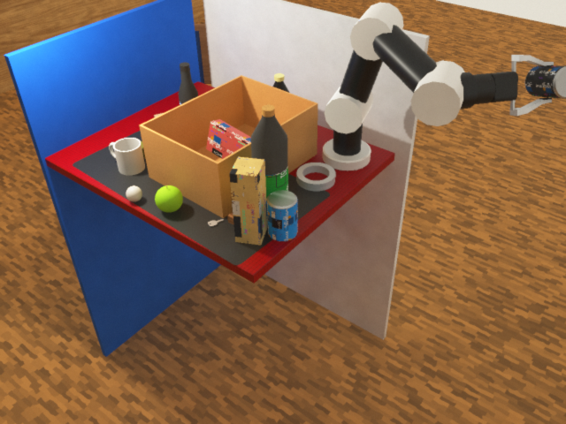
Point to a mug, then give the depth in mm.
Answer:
[129,158], 1631 mm

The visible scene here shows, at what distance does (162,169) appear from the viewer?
5.198ft

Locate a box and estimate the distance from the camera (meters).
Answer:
[248, 200], 1.335 meters

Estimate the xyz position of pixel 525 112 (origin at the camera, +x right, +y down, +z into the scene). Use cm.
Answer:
(57.4, -23.5, 136.0)

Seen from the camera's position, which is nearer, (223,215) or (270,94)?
(223,215)

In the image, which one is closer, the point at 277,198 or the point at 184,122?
the point at 277,198

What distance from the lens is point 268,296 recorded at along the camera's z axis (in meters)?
2.57

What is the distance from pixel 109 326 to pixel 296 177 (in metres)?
1.10

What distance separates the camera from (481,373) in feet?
7.33

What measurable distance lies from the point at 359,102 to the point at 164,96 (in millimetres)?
804

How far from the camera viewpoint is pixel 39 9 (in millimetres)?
4164

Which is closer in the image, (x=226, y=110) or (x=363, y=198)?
(x=226, y=110)

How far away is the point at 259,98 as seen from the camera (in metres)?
1.78

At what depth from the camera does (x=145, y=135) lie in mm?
1555

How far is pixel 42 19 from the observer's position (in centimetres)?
421.0

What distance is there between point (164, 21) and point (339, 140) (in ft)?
2.47

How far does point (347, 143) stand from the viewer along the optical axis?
1.64 metres

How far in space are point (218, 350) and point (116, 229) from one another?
65.6 cm

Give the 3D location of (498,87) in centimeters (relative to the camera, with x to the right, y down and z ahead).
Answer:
(49.2, -28.4, 131.6)
